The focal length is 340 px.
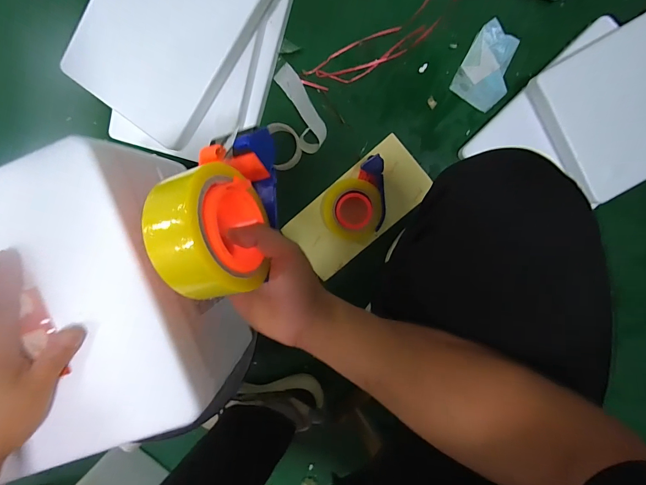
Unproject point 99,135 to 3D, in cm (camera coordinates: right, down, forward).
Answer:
(-48.3, -23.1, 73.3)

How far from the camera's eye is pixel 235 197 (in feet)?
0.95

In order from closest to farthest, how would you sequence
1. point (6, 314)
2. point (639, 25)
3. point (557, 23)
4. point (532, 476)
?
1. point (532, 476)
2. point (6, 314)
3. point (639, 25)
4. point (557, 23)

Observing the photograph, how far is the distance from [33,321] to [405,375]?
1.044 ft

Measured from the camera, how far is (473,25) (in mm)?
656

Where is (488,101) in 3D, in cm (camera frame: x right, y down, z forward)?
(33.1, -28.3, 67.3)

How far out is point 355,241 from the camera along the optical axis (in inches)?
27.99

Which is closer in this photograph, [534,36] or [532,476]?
[532,476]

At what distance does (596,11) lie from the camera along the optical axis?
2.104ft

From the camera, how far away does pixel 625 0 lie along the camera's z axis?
25.19 inches

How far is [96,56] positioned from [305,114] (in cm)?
39.8

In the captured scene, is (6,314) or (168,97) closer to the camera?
(6,314)

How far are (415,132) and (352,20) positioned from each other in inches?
9.97

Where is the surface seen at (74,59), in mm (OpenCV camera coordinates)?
(-449, -332, 614)

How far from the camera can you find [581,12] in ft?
2.13

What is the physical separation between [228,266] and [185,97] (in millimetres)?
608

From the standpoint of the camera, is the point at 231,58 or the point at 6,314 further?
the point at 231,58

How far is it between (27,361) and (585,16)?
3.258 feet

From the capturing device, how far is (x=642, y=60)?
2.013 feet

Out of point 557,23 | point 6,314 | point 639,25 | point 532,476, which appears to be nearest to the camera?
point 532,476

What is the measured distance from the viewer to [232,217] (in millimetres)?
291

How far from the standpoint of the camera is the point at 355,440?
710 millimetres

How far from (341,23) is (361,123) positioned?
7.80 inches
